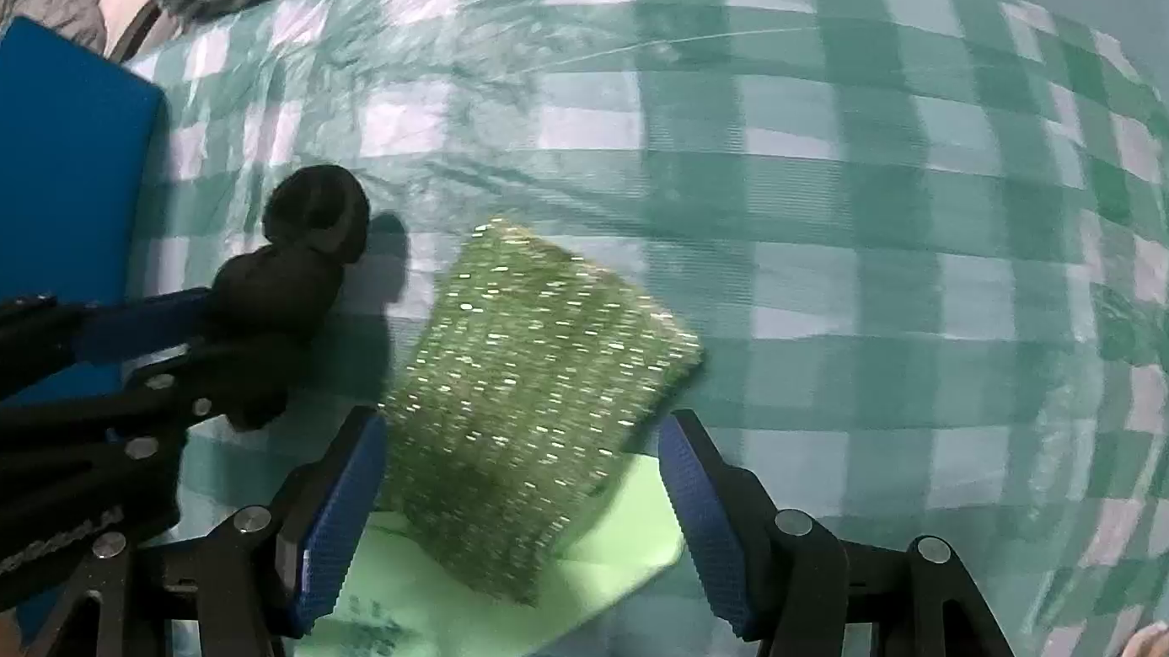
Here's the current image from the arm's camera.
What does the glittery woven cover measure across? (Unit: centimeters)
7.7 cm
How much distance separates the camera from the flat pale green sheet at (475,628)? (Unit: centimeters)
15.4 cm
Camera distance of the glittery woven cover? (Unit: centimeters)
14.7 cm
